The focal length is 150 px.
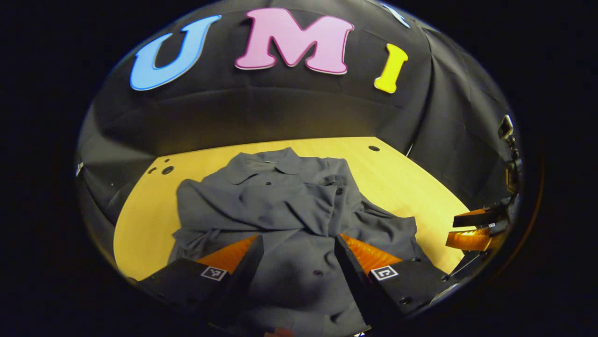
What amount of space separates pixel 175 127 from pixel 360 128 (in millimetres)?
767

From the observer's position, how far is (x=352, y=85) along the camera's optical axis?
0.439 metres

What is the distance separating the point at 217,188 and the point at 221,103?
30.0cm

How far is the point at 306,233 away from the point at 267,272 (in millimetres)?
94

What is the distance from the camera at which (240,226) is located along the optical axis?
0.720ft

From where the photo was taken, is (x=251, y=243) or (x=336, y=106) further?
(x=336, y=106)

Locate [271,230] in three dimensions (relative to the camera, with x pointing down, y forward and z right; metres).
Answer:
(0.107, 0.220, -0.043)

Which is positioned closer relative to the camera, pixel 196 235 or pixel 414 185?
pixel 196 235

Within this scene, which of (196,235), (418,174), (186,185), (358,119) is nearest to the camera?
(196,235)

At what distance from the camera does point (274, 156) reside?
1.535 ft

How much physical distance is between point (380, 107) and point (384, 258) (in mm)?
680

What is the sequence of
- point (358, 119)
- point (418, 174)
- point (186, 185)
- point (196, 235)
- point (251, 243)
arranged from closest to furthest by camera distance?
point (251, 243) → point (196, 235) → point (186, 185) → point (418, 174) → point (358, 119)

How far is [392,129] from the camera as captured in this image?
646 mm

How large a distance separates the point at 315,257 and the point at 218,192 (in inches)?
8.47

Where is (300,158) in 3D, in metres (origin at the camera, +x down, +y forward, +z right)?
(-0.049, 0.473, 0.006)

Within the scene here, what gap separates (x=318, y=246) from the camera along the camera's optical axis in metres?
0.204

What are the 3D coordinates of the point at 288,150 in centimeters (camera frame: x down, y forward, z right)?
(-8.1, 49.1, -3.2)

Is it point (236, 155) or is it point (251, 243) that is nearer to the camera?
point (251, 243)

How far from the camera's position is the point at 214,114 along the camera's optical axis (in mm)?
408

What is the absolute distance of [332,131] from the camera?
0.601 meters

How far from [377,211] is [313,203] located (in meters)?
0.136

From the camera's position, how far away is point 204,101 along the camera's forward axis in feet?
1.169

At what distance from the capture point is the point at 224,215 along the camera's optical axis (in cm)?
22.8
